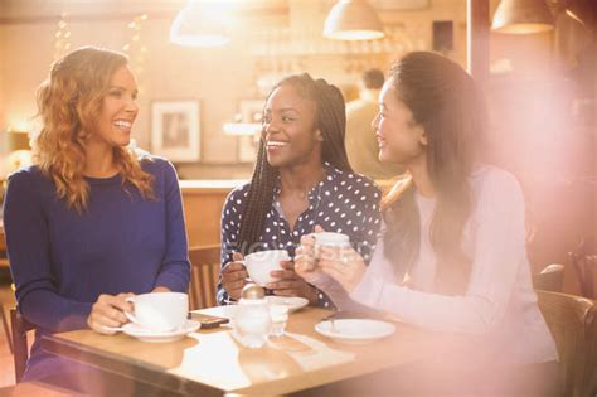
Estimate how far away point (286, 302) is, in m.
2.32
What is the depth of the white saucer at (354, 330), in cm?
200.0
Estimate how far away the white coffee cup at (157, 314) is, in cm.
196.5
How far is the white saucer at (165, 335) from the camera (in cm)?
195.5
